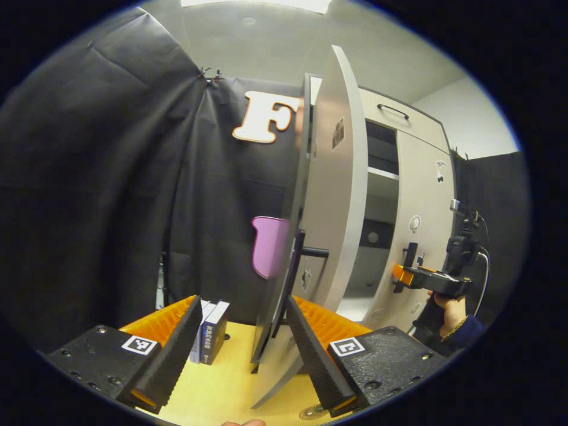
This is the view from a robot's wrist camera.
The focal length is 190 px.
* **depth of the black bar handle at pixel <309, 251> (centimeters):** 17.7
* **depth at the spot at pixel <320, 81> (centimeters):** 42.7
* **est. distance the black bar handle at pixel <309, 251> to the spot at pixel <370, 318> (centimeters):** 43.9
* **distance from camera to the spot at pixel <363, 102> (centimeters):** 43.9
